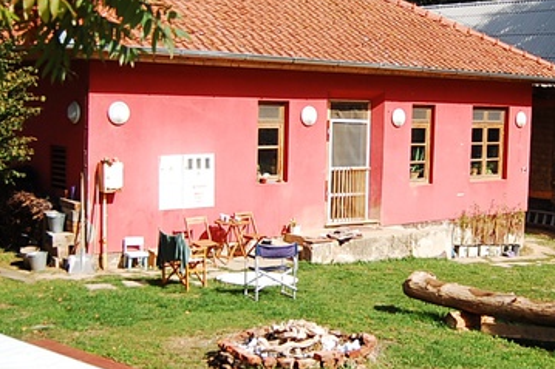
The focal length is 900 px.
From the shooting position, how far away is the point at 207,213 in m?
14.9

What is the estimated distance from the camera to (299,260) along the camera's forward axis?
1524 centimetres

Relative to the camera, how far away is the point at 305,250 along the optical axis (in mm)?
15074

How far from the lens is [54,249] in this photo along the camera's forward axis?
13547 mm

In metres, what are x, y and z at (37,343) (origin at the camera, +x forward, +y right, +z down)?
(7.92, -2.02, 1.35)

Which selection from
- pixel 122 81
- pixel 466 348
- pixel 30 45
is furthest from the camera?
pixel 122 81

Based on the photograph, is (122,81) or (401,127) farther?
(401,127)

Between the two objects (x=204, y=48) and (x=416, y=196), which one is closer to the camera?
(x=204, y=48)

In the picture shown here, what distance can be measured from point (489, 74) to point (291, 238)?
5580 mm

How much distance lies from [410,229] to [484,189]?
280cm

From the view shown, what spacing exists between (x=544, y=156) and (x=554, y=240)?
3.05m

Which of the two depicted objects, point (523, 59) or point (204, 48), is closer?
point (204, 48)

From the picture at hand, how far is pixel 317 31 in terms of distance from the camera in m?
16.6

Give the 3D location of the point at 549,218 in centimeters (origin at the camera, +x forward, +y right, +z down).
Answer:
(2248, 693, 87)

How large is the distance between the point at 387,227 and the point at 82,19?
12818 millimetres

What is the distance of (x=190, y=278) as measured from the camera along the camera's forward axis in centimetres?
1326

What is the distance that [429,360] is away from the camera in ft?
31.1

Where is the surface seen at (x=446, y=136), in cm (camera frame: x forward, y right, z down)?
(1806, 342, -97)

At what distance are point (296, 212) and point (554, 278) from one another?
15.2ft

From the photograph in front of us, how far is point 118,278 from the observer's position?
1313 centimetres

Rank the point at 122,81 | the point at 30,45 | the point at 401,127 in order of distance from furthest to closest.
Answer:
the point at 401,127, the point at 122,81, the point at 30,45

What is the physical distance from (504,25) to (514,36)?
1.08 m

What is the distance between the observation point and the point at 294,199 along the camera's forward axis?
1600cm
